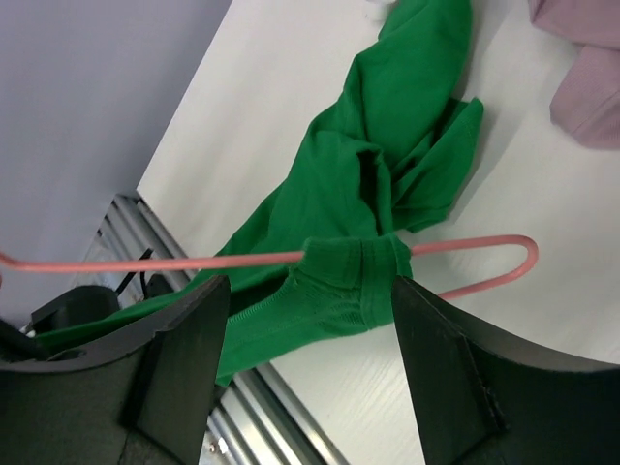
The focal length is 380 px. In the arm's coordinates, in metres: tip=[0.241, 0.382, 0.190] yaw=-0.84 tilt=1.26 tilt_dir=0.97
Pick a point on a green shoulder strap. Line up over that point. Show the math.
Green shoulder strap: pixel (354, 276)
Going straight down, the gripper lands at: (332, 291)
Error right in the picture ≈ 0.009 m
Error up in the picture ≈ 0.005 m
Picture right, in the arm's axes = (cos(yaw), sin(yaw)) = (cos(-0.84), sin(-0.84)) = (0.667, -0.745)
Picture up, in the arm's axes = (-sin(yaw), cos(yaw)) = (0.745, 0.667)
Move = error right × picture right + error up × picture up = 0.009 × (0.667, -0.745) + 0.005 × (0.745, 0.667) = (0.010, -0.003) m
Target = tip + move = (0.241, 0.382) + (0.010, -0.003) = (0.251, 0.379) m
Distance to move = √(0.010² + (-0.003)²) = 0.010 m
Lined up before the move (within 0.02 m)? 0.010 < 0.02, so yes
